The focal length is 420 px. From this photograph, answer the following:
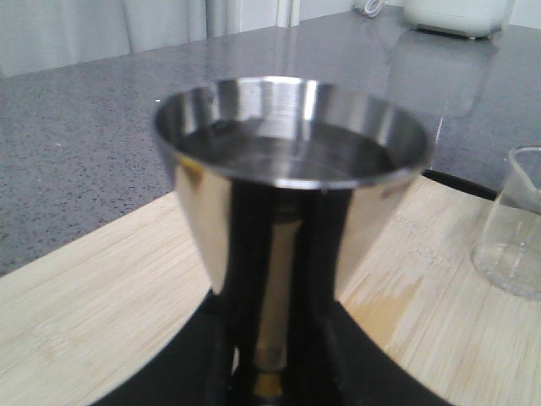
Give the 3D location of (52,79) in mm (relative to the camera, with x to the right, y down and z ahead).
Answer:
(-243, -119, 469)

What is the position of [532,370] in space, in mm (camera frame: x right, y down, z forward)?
(104, 74, 167)

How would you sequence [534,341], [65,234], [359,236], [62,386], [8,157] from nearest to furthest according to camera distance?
[359,236]
[62,386]
[534,341]
[65,234]
[8,157]

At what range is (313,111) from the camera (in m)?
0.089

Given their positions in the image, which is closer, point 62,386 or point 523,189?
point 62,386

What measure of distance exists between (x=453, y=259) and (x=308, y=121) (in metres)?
0.169

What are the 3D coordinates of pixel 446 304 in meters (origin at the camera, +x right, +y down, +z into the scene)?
(0.081, 0.055, 0.194)

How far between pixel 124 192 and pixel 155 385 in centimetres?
24.2

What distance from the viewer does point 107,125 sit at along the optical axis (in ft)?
1.235

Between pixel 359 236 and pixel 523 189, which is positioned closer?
pixel 359 236

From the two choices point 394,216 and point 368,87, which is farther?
point 368,87

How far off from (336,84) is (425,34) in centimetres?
46.5

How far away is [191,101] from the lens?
0.085m

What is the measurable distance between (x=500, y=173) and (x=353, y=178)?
0.326 metres

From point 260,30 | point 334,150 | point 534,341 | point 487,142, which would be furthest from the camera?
point 260,30

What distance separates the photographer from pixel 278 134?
3.53 inches

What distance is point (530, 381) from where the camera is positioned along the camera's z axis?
163 mm

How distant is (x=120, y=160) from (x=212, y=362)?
28.3 cm

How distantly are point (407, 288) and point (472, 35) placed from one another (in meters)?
0.827

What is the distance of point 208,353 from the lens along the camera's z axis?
0.226 ft

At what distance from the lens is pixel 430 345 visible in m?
0.174

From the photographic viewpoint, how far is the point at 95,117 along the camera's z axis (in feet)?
1.281

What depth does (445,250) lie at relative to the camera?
0.752ft
